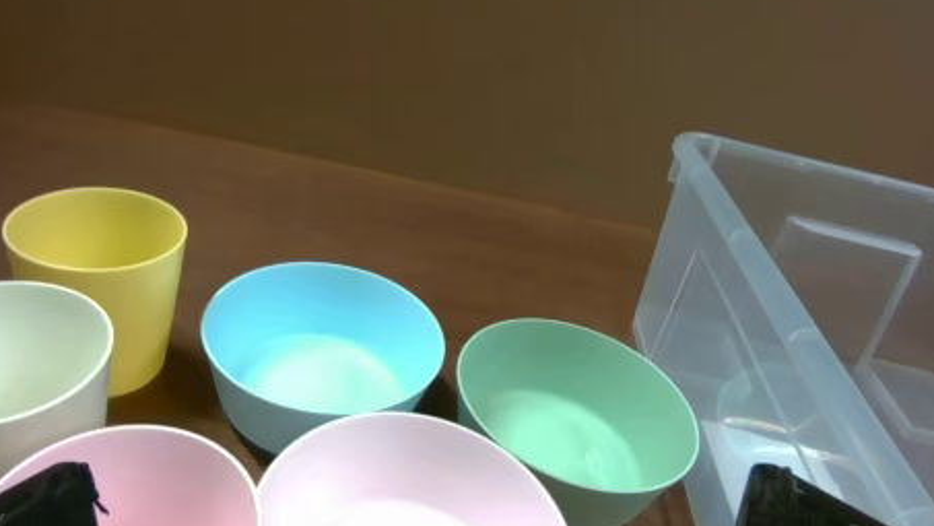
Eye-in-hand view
Moving the blue bowl at (322, 339) the least distance sideways to touch a side border, which border, left or right, would it touch?

Left

Would shifting the gripper slightly leftward, as seen by the camera, bring it nearer to the yellow cup?

Yes

Viewed in portrait after an anticlockwise quarter-turn, does the yellow cup lie toward the top or bottom?

Bottom

With columns numbered from the left edge, is the column shift that would bring the blue bowl at (322, 339) to the centre positive or negative?

Positive

